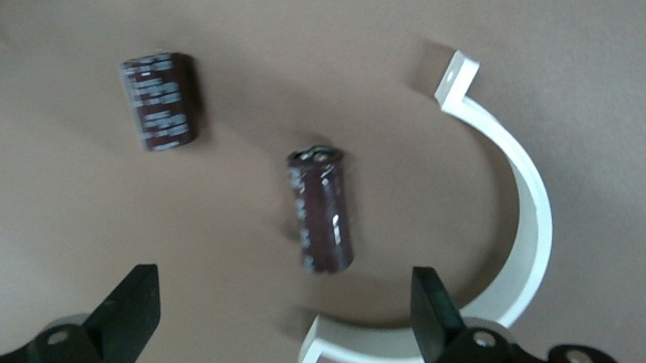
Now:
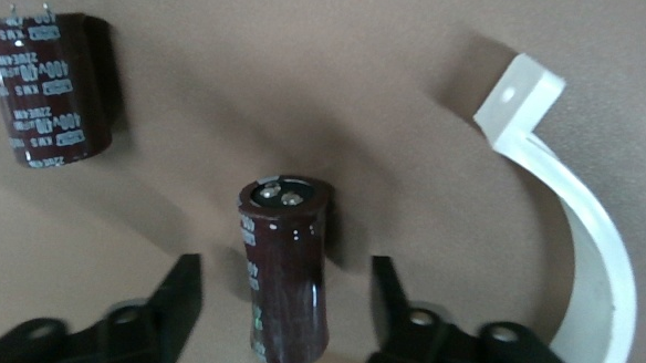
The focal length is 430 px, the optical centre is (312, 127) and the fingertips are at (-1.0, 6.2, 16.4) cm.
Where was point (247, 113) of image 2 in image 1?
[286, 107]
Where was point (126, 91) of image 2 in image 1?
[206, 100]
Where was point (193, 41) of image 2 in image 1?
[248, 63]
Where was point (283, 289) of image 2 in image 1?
[321, 216]
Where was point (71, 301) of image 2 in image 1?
[180, 239]
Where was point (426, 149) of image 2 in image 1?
[405, 119]
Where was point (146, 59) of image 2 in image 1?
[218, 78]
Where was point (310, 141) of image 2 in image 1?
[328, 122]
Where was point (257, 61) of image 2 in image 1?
[290, 72]
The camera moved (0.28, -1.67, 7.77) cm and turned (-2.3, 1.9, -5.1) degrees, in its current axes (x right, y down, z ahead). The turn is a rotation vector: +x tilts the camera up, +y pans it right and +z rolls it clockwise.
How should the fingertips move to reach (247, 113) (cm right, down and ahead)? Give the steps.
Match in image 1: (286, 107)
Lens distortion: small
With the camera's turn undone = (286, 107) rotated by (2.3, -1.9, 5.1) degrees = (274, 87)
Parallax in x = 274 - 247 = 27 px
Pixels from centre = 274 - 312 = -38 px
Depth = (focal length · move right - pixels from centre · move ahead) / parallax = (430 · 0.28 - (-38) · 7.77) / 27 = (120.4 - (-295.26)) / 27 = 415.66 / 27 = 15.4 cm
Right of the camera = (x - centre x) · depth / focal length = (247 - 312) · 15.4 / 430 = -2.3 cm
Down from the camera = (y - centre y) · depth / focal length = (113 - 127) · 15.4 / 430 = -0.5 cm
From the fingertips = (right, down, depth) - fingertips = (-2.3, -0.5, 15.4) - (-1.0, 6.2, 16.4) = (-1.3, -6.7, -1.0) cm
Would the fingertips close on that exact spot? no
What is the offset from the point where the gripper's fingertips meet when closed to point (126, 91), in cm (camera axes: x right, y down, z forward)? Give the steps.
Match in image 1: (206, 100)
Lens distortion: small
With the camera's turn undone = (206, 100) rotated by (2.3, -1.9, 5.1) degrees = (194, 72)
Parallax in x = 194 - 126 = 68 px
Pixels from centre = 194 - 312 = -118 px
Depth = (focal length · move right - pixels from centre · move ahead) / parallax = (430 · 0.28 - (-118) · 7.77) / 68 = (120.4 - (-916.86)) / 68 = 1037.26 / 68 = 15.3 cm
Right of the camera = (x - centre x) · depth / focal length = (126 - 312) · 15.3 / 430 = -6.6 cm
Down from the camera = (y - centre y) · depth / focal length = (91 - 127) · 15.3 / 430 = -1.3 cm
From the fingertips = (right, down, depth) - fingertips = (-6.6, -1.3, 15.3) - (-1.0, 6.2, 16.4) = (-5.6, -7.5, -1.1) cm
Would the fingertips close on that exact spot? no
